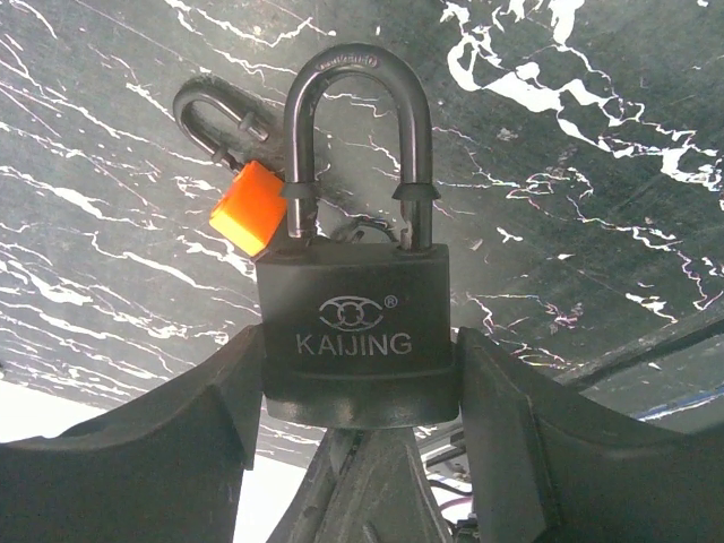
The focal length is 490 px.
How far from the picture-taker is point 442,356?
0.431ft

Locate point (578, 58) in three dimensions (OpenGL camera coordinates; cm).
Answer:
(8.1, 8.0, -18.1)

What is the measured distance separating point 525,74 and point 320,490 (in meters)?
0.167

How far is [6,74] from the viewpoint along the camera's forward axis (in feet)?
0.740

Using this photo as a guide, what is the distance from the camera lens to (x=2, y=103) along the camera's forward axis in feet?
0.788

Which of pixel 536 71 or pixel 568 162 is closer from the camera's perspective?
pixel 536 71

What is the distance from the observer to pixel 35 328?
1.418ft

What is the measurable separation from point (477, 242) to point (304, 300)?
0.160 meters

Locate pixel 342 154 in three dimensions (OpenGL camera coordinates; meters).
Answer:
(-0.009, 0.055, -0.233)

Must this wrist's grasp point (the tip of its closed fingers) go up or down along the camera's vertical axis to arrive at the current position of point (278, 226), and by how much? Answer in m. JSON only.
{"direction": "up", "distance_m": 0.040}

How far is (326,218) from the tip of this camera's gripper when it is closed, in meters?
0.130

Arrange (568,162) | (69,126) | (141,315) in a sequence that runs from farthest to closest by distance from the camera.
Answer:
(141,315), (69,126), (568,162)

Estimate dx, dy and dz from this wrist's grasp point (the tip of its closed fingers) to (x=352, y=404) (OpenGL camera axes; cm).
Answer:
(0.2, -1.7, 1.7)

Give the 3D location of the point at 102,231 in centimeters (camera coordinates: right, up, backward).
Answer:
(-16.2, 2.5, -30.8)

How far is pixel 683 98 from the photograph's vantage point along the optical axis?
187 mm

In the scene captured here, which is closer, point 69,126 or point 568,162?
point 568,162

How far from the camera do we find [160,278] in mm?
341

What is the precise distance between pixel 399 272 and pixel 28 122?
226mm

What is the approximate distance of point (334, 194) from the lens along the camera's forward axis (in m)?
0.254

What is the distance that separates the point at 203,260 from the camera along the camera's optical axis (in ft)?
1.037

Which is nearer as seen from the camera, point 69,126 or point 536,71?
point 536,71

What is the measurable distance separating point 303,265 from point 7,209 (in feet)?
0.896

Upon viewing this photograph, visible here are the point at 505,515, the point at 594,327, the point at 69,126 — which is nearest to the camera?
the point at 505,515

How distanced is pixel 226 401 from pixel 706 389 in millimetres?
384

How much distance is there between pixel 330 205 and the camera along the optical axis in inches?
10.29

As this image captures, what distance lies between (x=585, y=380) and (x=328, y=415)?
0.980ft

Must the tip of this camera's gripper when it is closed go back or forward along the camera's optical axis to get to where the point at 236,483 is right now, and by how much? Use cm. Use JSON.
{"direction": "back", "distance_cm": 3.4}
